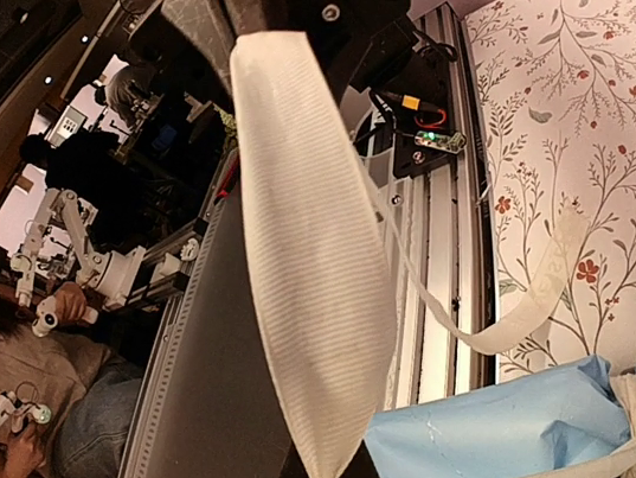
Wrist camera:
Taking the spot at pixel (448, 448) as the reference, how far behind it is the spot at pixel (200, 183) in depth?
That's about 3091 mm.

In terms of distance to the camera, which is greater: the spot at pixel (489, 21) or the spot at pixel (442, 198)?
The spot at pixel (489, 21), I'd say.

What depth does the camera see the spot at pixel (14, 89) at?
The depth is 3366 mm.

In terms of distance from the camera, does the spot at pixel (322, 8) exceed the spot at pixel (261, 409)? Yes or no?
no

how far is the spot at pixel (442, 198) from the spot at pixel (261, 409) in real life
approx 268 mm

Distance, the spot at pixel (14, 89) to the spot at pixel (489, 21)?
It's about 4821 mm.

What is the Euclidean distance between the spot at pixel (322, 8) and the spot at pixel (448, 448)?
About 189 mm apart.

